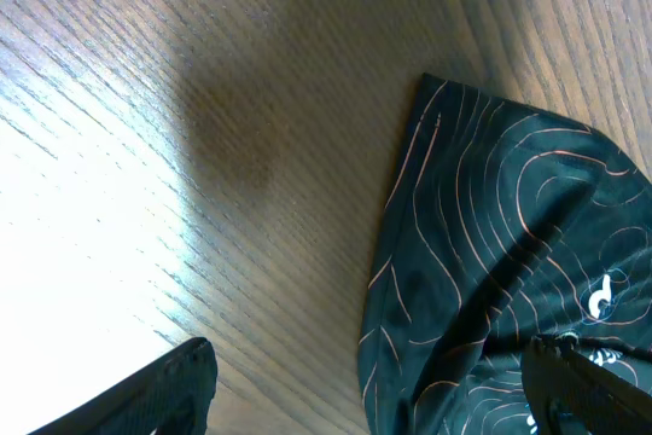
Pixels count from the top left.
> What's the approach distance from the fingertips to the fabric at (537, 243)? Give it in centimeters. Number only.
12.3
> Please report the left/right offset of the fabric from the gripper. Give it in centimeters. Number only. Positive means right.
+9.6
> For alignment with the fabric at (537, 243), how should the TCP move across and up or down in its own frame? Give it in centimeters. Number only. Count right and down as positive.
[+9.6, +3.9]
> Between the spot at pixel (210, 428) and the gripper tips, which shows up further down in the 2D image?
the spot at pixel (210, 428)
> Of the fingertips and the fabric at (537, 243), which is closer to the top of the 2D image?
the fabric at (537, 243)
